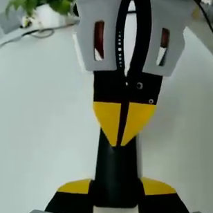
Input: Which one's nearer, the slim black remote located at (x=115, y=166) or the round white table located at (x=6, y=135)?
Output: the slim black remote
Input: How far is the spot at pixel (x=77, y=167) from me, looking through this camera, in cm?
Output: 14 centimetres
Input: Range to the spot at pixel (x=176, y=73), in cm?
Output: 24 centimetres
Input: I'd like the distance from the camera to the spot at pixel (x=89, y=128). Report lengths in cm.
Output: 18 centimetres
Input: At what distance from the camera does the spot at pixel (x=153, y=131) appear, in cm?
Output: 16 centimetres
